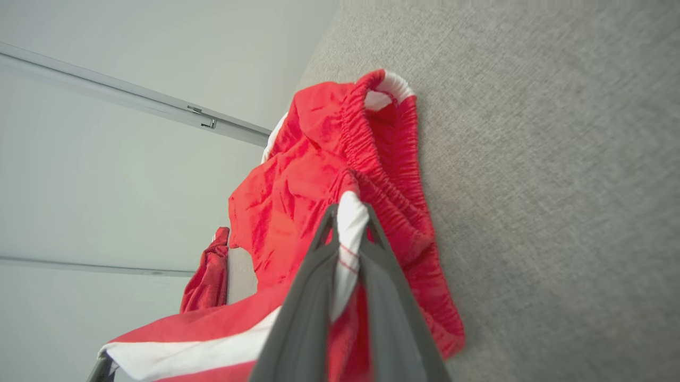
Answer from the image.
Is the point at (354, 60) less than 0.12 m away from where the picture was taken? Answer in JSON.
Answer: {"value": false}
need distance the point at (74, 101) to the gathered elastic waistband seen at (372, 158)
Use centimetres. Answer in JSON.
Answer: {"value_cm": 79}
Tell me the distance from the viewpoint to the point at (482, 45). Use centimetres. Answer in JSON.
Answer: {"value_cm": 12}
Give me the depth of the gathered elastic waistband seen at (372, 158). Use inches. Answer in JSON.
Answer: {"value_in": 5}
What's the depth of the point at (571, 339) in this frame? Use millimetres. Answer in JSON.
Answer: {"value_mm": 85}
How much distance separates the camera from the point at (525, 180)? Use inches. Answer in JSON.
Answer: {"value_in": 4}
